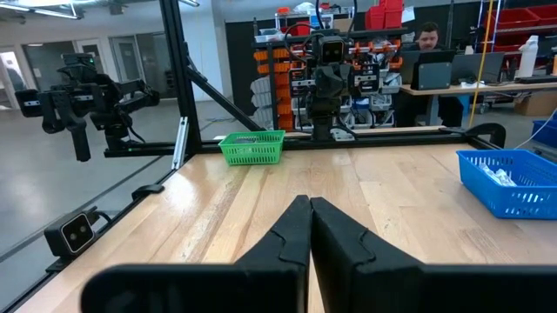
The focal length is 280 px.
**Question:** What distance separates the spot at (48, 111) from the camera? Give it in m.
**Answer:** 0.59

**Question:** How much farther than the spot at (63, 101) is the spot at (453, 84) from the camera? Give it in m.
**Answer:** 1.48

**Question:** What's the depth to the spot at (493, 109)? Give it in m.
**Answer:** 3.82

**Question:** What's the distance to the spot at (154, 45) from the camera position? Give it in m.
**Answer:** 4.04

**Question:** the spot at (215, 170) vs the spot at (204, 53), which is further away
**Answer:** spot at (204, 53)

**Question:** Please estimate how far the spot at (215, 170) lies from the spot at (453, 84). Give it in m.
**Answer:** 2.09

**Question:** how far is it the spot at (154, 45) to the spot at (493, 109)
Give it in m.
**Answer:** 4.79

